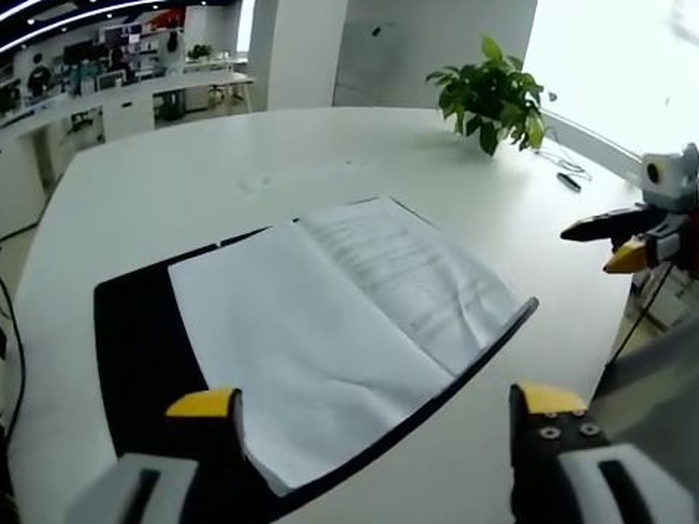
Tell me the distance between the point at column 408, row 410 and the point at column 514, row 59. Measure in centimetres. Answer: 103.0 cm.
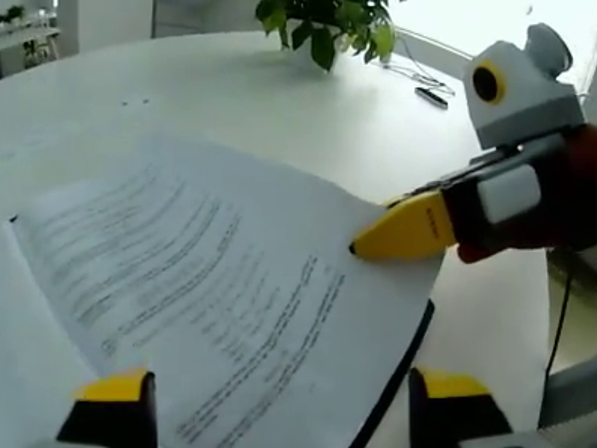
Tell me the distance between the point at column 82, row 285 and the point at column 56, row 103. Measure in centimetres. Answer: 43.2 cm.
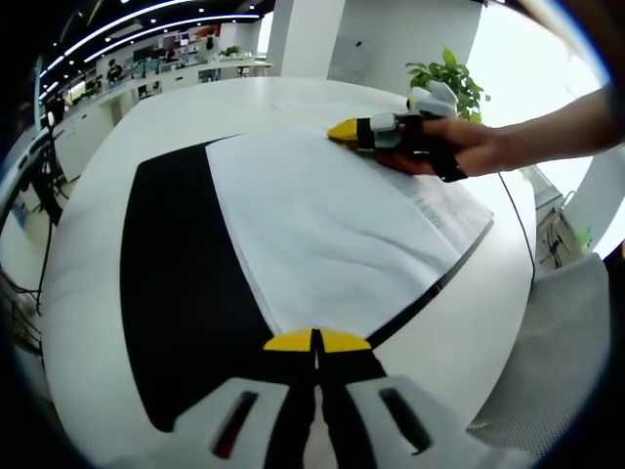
Tell me the distance between the point at column 424, row 385 and the point at column 406, row 125. Measure in centimetres. Answer: 26.8 cm.
